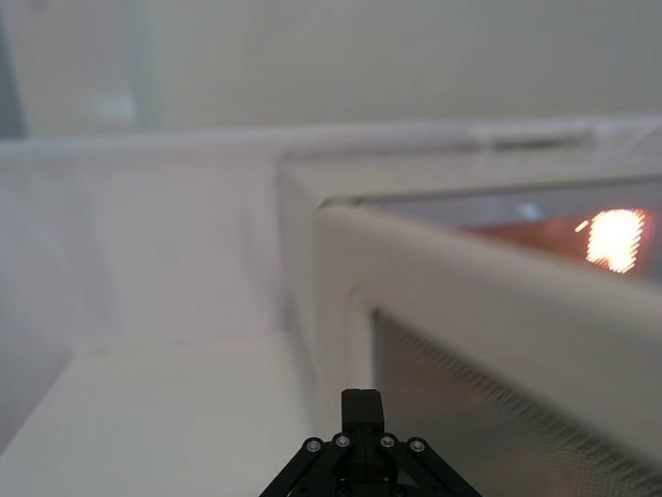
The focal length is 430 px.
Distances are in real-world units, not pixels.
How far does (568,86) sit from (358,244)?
2.306 feet

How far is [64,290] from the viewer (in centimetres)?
55.7

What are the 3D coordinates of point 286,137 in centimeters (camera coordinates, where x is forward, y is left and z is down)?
(55.6, 5.8, -14.6)

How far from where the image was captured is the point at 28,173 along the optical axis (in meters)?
0.506

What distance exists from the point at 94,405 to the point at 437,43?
0.695 m

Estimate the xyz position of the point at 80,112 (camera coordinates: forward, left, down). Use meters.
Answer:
(0.594, 0.352, -0.191)

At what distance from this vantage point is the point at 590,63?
744mm

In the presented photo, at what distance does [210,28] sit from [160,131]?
16.4cm

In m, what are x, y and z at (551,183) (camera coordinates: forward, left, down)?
(0.320, -0.168, -0.050)

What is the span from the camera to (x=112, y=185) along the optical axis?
528mm

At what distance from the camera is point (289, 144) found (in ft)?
1.833

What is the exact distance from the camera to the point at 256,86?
630mm

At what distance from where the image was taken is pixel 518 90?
0.722 meters

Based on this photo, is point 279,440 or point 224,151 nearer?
point 279,440

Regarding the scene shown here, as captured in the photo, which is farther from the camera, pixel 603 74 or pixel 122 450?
pixel 603 74

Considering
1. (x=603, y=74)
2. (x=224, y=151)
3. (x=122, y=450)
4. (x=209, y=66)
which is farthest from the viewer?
(x=603, y=74)

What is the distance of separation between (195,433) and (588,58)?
0.853 m

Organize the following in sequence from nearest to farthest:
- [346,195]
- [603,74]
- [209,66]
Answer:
[346,195]
[209,66]
[603,74]

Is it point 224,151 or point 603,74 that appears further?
point 603,74

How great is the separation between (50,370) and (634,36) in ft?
3.599

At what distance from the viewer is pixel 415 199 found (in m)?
0.287

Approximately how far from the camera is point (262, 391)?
0.505 m

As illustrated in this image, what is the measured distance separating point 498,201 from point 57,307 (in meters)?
0.561
